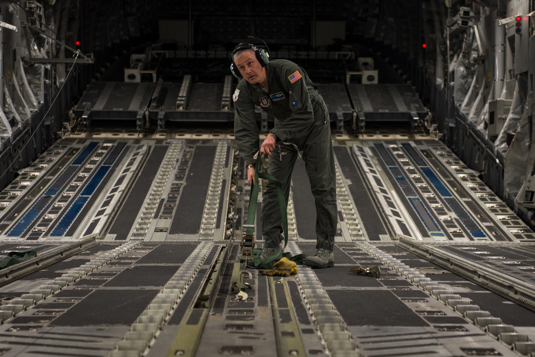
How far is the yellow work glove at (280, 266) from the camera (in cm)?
378.1
